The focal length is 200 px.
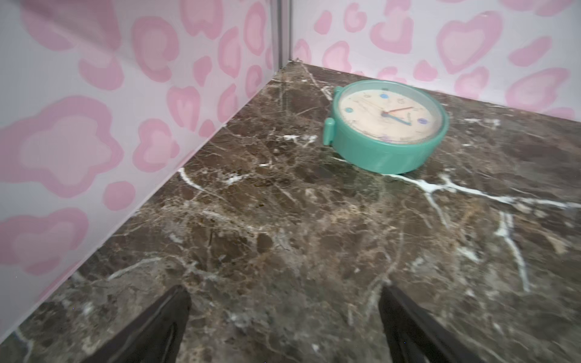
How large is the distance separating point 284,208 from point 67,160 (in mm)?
202

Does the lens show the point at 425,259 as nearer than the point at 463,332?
No

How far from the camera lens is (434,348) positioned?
67 millimetres

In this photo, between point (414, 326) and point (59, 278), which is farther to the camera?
point (59, 278)

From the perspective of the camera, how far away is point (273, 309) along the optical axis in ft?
0.492

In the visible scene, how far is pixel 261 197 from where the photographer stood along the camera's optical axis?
0.209m

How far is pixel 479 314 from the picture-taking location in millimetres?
144

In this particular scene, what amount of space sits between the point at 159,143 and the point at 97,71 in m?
0.089

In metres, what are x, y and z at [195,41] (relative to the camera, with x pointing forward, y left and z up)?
(0.258, 0.113, 0.165)

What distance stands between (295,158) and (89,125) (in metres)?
0.203

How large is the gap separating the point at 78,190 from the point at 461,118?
0.458 meters

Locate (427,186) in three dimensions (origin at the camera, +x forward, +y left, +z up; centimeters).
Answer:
(21.1, -14.9, -0.5)

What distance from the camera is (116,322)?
0.147 m

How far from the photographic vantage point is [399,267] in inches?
6.47

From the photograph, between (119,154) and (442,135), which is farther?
(119,154)

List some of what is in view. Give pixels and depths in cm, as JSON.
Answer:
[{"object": "clock", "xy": [388, 125], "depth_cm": 21.7}]

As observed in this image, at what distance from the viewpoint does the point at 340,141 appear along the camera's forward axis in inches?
9.09

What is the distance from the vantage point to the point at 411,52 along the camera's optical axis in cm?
31.9
